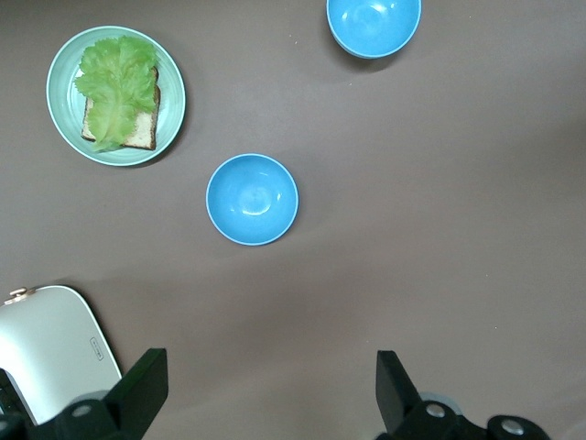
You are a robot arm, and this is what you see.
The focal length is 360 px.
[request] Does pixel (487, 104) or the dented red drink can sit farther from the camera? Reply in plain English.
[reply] The camera can't see the dented red drink can from here.
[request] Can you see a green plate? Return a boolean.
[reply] True
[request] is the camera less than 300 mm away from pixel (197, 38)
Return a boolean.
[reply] False
